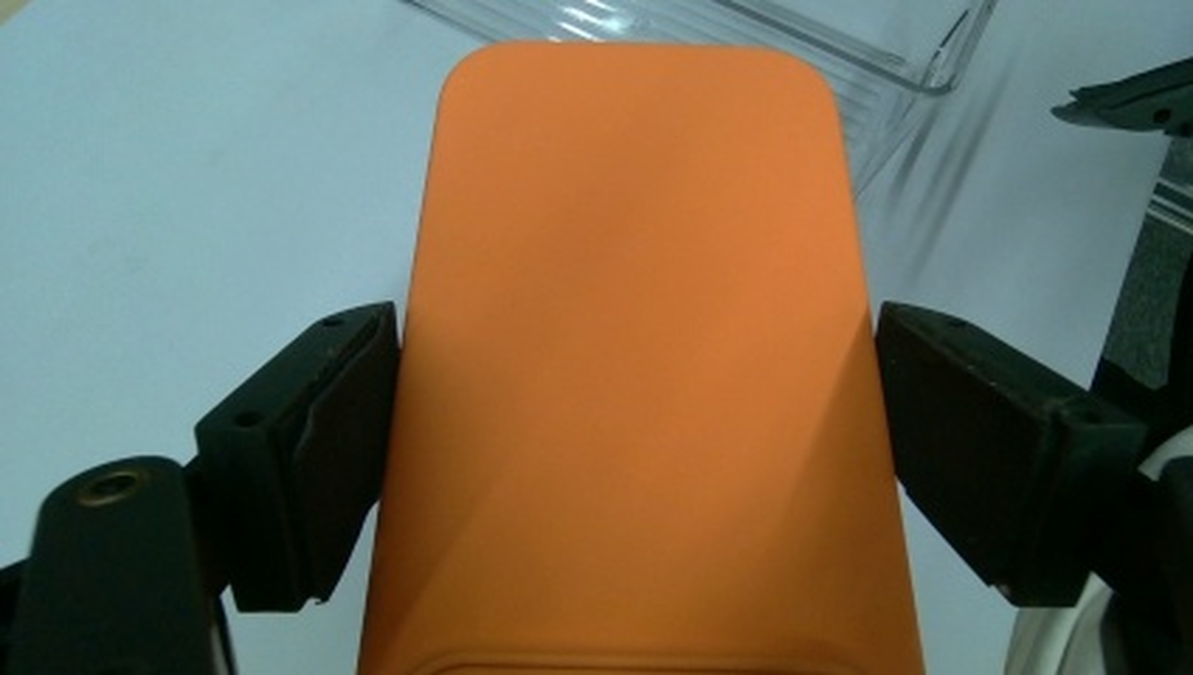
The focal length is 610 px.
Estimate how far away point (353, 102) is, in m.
0.28
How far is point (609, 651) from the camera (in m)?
0.07
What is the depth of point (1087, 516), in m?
0.07
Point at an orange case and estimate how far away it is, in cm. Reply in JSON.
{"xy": [634, 367], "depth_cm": 8.6}
